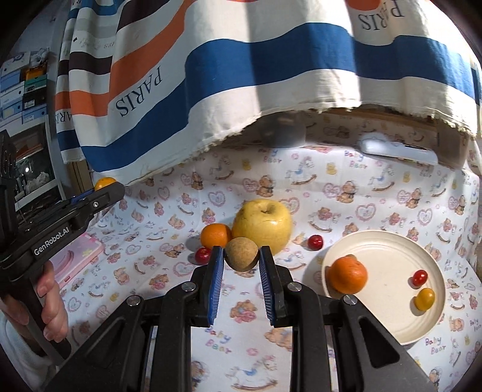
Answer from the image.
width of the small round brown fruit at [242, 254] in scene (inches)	0.8
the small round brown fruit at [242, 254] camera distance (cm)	11.4
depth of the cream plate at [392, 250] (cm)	21.3
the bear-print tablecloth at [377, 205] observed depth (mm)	238
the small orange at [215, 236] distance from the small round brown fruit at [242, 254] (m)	0.160
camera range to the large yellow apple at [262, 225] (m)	0.238
